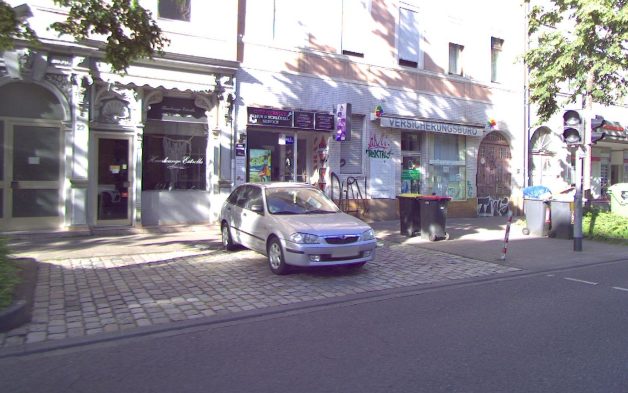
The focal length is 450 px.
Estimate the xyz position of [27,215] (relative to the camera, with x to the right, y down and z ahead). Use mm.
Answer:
(-6641, 412, 10390)

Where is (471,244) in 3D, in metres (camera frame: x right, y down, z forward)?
(3.50, 1.03, 10.07)

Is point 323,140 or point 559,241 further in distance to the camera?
point 323,140

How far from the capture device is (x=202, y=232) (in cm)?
1134

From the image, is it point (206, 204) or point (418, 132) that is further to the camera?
point (418, 132)

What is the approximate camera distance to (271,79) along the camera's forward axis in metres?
13.1

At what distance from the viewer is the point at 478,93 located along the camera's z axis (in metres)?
17.8

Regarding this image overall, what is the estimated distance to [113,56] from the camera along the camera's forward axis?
717 centimetres

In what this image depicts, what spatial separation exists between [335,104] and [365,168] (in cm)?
242

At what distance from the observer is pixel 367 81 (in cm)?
1489

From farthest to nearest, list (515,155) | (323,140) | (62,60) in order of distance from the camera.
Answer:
1. (515,155)
2. (323,140)
3. (62,60)

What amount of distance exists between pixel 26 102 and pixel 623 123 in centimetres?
2369

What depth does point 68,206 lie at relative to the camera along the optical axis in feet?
34.4

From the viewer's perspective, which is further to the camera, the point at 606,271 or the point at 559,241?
the point at 559,241

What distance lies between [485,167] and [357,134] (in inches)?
263

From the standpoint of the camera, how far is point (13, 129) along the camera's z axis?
10.2 meters

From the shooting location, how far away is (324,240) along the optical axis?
682 cm

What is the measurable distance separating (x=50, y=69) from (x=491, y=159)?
1605 cm

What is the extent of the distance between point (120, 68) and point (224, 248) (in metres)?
3.95

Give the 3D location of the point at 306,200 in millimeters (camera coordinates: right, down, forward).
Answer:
(-155, 84, 9291)

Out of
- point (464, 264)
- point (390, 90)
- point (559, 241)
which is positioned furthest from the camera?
point (390, 90)

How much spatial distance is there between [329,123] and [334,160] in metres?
1.18

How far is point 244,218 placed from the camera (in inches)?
325
